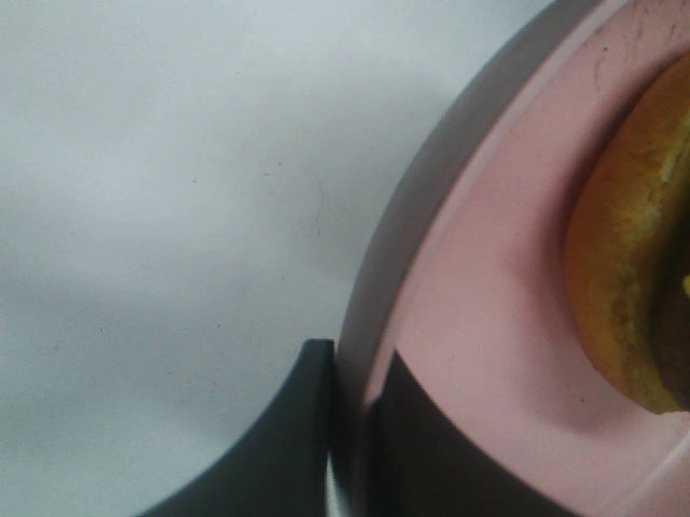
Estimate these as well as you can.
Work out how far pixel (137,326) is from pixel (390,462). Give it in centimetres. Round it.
About 18 cm
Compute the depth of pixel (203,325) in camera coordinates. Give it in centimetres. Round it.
About 25 cm
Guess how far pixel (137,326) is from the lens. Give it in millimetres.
About 229 mm
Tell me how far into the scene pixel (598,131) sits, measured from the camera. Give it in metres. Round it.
About 0.12 m
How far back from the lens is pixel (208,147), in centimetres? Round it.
About 22 cm
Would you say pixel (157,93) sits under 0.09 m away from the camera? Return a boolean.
False
